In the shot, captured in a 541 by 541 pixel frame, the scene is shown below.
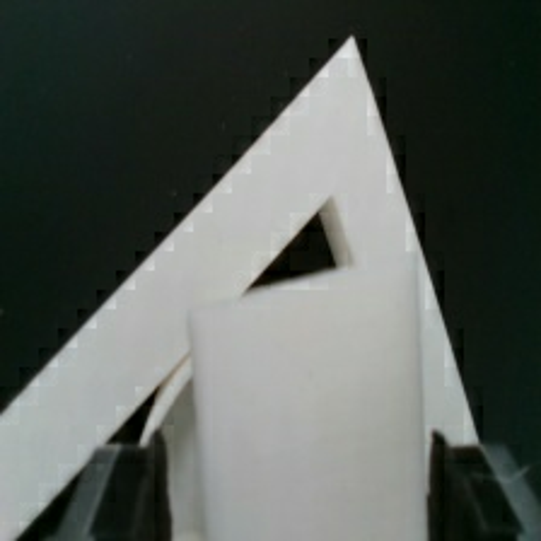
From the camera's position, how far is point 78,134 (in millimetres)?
138

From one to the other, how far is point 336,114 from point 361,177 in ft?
0.045

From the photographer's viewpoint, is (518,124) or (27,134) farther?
(518,124)

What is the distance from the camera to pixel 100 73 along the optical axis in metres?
0.138

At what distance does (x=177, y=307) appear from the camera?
118mm

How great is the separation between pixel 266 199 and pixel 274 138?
11 millimetres

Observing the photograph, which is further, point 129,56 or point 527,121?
point 527,121

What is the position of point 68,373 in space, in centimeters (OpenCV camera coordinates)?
(-6.2, 1.8, 11.6)

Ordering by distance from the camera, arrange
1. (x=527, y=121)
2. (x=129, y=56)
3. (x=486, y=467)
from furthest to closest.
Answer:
(x=527, y=121) → (x=129, y=56) → (x=486, y=467)

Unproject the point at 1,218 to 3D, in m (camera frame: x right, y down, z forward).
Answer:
(-0.098, -0.010, 0.137)

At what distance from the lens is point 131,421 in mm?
129

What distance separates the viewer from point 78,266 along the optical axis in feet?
0.464

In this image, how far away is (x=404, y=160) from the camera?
154mm

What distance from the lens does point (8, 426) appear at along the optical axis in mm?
115

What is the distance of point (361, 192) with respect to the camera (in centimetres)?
12.3

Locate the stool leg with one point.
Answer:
(310,411)

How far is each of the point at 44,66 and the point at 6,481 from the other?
0.079 meters

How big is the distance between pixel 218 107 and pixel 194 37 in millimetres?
16
